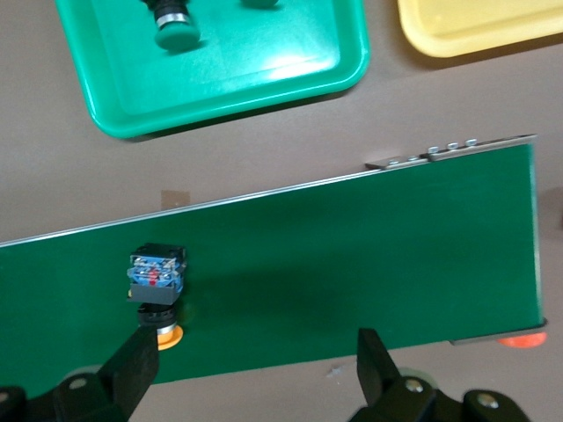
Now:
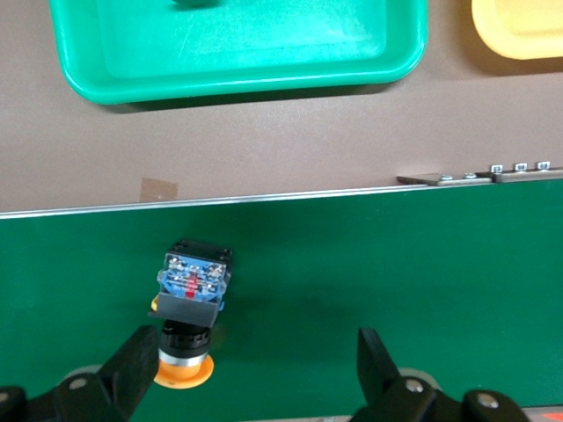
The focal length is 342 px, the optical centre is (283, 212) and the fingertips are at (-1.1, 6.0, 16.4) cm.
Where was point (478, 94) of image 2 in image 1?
[423, 87]
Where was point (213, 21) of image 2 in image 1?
[199, 59]
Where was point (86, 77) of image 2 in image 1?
[108, 119]
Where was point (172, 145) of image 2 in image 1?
[181, 162]
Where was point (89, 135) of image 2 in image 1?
[116, 163]
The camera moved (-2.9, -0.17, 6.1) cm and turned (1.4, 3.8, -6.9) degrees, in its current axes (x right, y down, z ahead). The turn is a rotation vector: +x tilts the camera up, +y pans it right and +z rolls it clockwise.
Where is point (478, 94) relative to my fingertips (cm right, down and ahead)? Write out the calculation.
In image 1: (423, 87)
Lens distortion: small
Without the rotation = (423, 87) rotated by (-1.4, -3.8, 6.9) degrees = (409, 115)
Disparity in x = 409 - 478 = -69 px
Pixels from centre = 409 - 283 = 126 px
Depth = (focal length * move right - pixels from centre * move ahead) / disparity = (342 * (-2.9) - 126 * 6.1) / (-69) = (-991.8 - 768.6) / (-69) = -1760.4 / (-69) = 25.5 cm
Right of the camera ~ 14.7 cm
Down from the camera ~ -8.9 cm
From the fingertips = (right, down, depth) - fingertips = (14.7, -8.9, 25.5) - (-1.1, 6.0, 16.4) = (15.8, -14.9, 9.1) cm
If I closed now, would that point be between the fingertips? no
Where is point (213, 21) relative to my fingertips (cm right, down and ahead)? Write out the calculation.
In image 1: (199, 59)
Lens distortion: small
Without the rotation = (199, 59) rotated by (-1.4, -3.8, 6.9) degrees = (194, 56)
Disparity in y = 56 - 21 = 35 px
Pixels from centre = 56 - 212 = -156 px
Depth = (focal length * move down - pixels from centre * move ahead) / disparity = (342 * (-0.17) - (-156) * 6.1) / 35 = (-58.14 - (-951.6)) / 35 = 893.46 / 35 = 25.5 cm
Right of the camera ~ -5.3 cm
Down from the camera ~ -14.4 cm
From the fingertips = (right, down, depth) - fingertips = (-5.3, -14.4, 25.5) - (-1.1, 6.0, 16.4) = (-4.2, -20.4, 9.1) cm
If I closed now, would that point be between the fingertips? no
